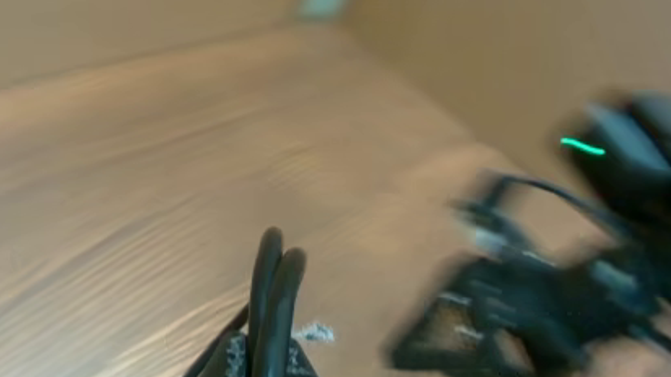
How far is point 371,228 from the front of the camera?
67.8 centimetres

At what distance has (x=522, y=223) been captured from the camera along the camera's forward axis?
80.7 centimetres

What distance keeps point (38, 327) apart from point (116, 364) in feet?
0.25

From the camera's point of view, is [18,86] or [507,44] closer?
[18,86]

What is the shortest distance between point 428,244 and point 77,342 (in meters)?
0.43

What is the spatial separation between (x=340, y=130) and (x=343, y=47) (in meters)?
0.26

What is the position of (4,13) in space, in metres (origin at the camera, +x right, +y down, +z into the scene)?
(-0.367, -0.194, 0.538)

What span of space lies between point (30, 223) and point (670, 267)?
1.704 feet

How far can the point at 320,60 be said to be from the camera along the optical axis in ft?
3.02

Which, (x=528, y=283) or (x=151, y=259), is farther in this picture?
(x=151, y=259)

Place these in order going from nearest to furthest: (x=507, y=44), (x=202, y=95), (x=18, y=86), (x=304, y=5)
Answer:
(x=18, y=86)
(x=202, y=95)
(x=507, y=44)
(x=304, y=5)

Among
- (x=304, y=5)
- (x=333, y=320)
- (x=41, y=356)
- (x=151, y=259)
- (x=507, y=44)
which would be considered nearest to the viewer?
(x=41, y=356)

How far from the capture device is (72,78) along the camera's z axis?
2.156ft

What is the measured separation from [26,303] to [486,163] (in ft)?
2.29

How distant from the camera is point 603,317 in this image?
32.4 centimetres

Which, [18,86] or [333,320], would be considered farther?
[18,86]

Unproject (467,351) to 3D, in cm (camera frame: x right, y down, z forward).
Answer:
(7.5, 9.4, 31.9)

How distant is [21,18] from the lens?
1.828ft

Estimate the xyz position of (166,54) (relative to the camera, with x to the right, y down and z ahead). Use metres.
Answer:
(-0.255, -0.202, 0.767)

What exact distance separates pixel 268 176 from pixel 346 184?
0.11 meters

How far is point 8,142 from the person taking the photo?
54.9 centimetres

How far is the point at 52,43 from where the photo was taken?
1.996 ft

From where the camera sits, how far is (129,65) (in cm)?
71.6
